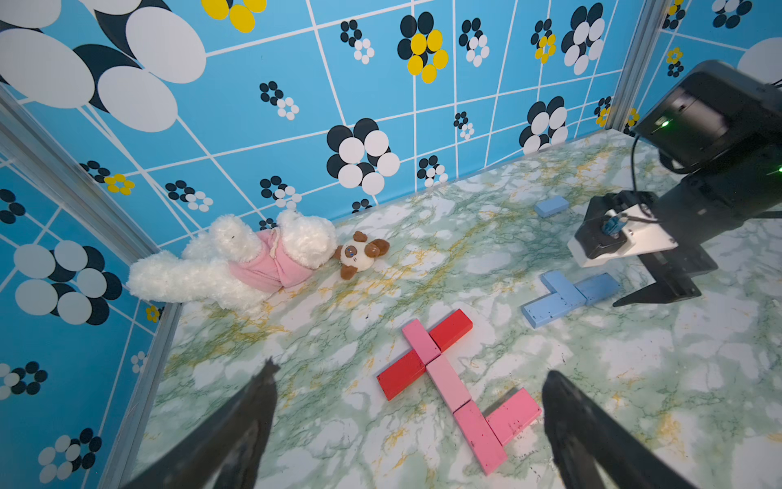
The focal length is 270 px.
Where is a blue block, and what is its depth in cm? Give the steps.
Location: (552, 206)
Endpoints: (536, 212), (566, 201)
Size in the image = √((566 - 536)² + (212 - 201)²) = 32 px
Actual size ≈ 6.7 cm
Depth = focal length × actual size / size in the image = 270 × 6.7 / 32 = 56.5 cm
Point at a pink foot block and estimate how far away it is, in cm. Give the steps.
Location: (517, 413)
Endpoints: (494, 433), (533, 399)
Size in the image = √((533 - 494)² + (433 - 399)²) = 52 px
Actual size ≈ 6.0 cm
Depth = focal length × actual size / size in the image = 270 × 6.0 / 52 = 31.2 cm
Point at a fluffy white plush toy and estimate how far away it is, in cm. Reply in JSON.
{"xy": [237, 265], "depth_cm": 40.6}
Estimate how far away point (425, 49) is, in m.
0.540
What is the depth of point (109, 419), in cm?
40.6
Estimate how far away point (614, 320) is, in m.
0.393
